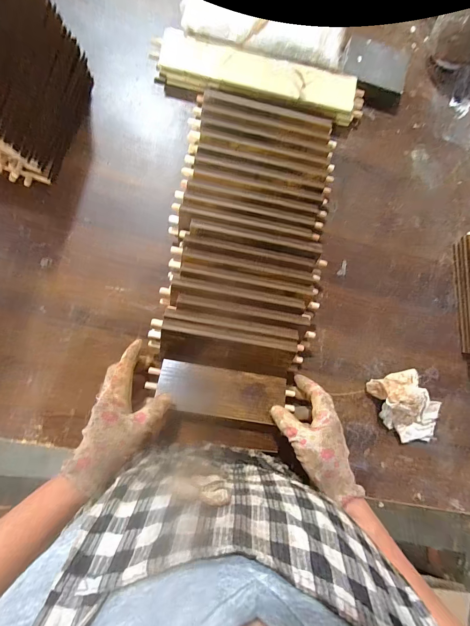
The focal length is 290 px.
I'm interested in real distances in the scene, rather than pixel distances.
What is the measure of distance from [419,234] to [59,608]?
0.575 m

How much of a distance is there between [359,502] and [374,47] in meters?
0.626

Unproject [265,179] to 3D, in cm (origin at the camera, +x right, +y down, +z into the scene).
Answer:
(4.1, -17.8, 39.2)

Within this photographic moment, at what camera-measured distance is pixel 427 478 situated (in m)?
0.455

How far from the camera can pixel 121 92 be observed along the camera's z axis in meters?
0.426

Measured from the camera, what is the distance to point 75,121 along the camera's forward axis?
410mm

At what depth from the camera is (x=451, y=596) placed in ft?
3.609

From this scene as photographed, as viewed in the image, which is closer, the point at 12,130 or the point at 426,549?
the point at 12,130

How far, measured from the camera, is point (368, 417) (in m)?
0.449

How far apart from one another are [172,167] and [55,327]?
0.282m

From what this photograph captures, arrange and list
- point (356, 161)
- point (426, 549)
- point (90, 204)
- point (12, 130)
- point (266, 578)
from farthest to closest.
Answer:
point (426, 549)
point (356, 161)
point (90, 204)
point (12, 130)
point (266, 578)

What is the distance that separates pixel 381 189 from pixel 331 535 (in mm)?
470

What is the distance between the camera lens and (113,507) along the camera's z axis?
210 mm

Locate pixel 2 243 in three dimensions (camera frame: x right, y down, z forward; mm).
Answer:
(-319, -95, 402)

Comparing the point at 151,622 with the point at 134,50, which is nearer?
the point at 151,622

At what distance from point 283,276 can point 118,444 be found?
27.5cm

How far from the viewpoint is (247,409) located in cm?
40.9

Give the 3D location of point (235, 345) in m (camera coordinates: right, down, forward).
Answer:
(0.000, 0.042, 0.379)

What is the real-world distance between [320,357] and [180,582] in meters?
0.336

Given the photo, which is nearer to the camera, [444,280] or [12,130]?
[12,130]

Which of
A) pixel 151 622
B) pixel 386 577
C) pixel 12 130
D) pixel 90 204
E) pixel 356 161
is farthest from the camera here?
pixel 356 161

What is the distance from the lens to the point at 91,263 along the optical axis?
0.413m

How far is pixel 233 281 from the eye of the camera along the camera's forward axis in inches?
15.04
